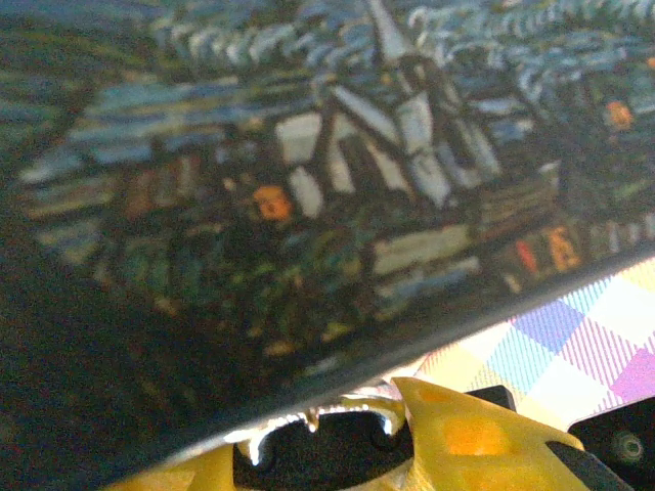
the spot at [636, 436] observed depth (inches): 5
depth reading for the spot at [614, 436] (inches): 5
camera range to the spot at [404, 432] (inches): 3
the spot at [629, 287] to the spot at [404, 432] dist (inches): 32
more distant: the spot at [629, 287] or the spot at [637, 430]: spot at [629, 287]
